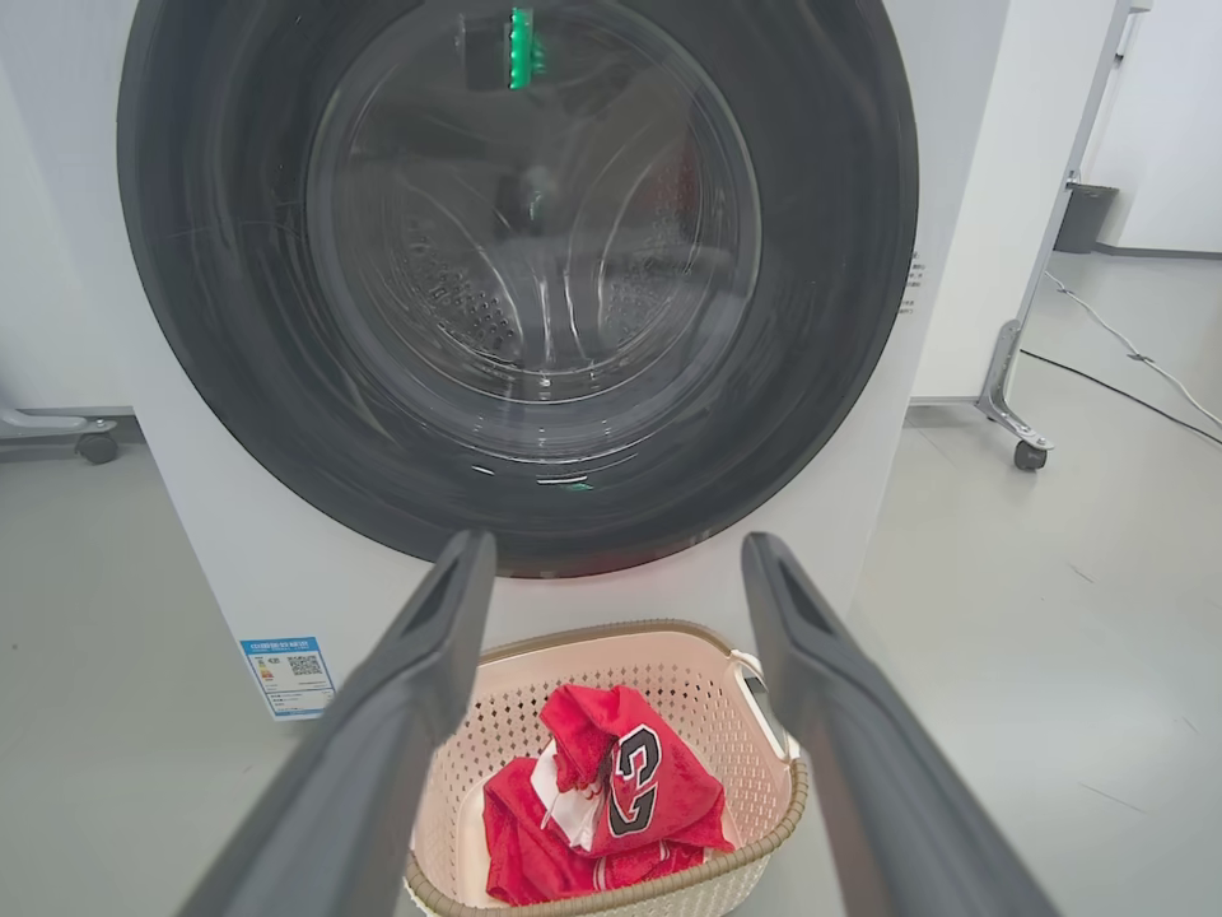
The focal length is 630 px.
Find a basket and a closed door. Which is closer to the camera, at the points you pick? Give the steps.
Basket: pixel (606, 639), depth ≈ 55.2 cm
Closed door: pixel (833, 256), depth ≈ 39.0 cm
Comparison: 39.0 < 55.2
Answer: closed door
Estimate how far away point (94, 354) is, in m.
0.956
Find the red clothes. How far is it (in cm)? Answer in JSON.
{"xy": [578, 828], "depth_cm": 45.9}
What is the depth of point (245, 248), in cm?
36.8
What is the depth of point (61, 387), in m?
0.976
